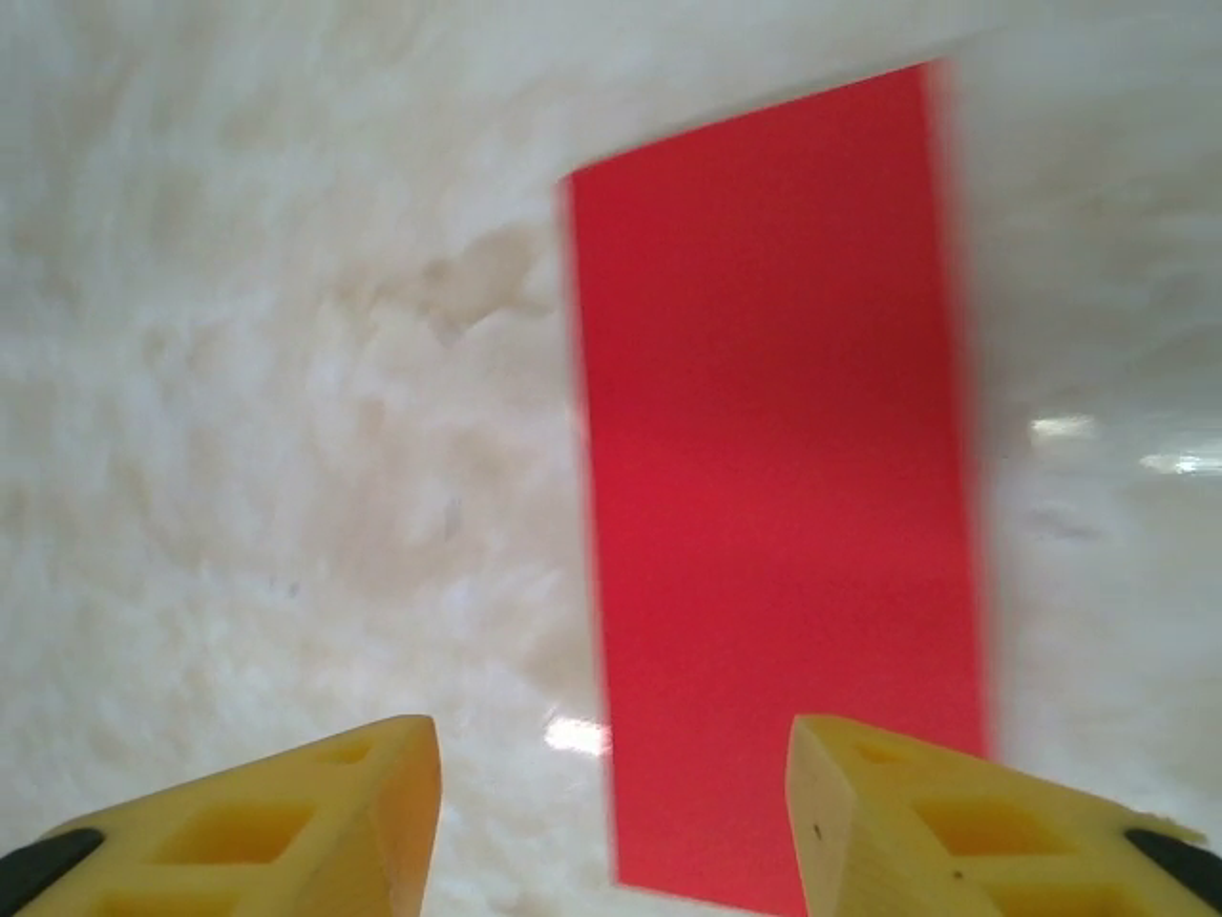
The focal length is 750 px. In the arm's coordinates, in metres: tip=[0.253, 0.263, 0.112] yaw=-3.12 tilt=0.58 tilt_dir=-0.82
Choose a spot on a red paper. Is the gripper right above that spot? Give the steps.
Red paper: pixel (783, 545)
Spot straight below the gripper: (778, 596)
Error right in the image ≈ 0.001 m
Error up in the image ≈ 0.013 m
Image right, in the arm's axes = (cos(yaw), sin(yaw)) = (cos(-3.12), sin(-3.12)) = (-1.000, -0.022)
Image up, in the arm's axes = (-sin(yaw), cos(yaw)) = (0.022, -1.000)
Move = error right × image right + error up × image up = 0.001 × (-1.000, -0.022) + 0.013 × (0.022, -1.000) = (-0.001, -0.013) m
New position = tip + move = (0.253, 0.263) + (-0.001, -0.013) = (0.252, 0.250) m
Length of the move = √((-0.001)² + (-0.013)²) = 0.013 m
Lined up (within 0.02 m)? 0.013 < 0.02, so yes
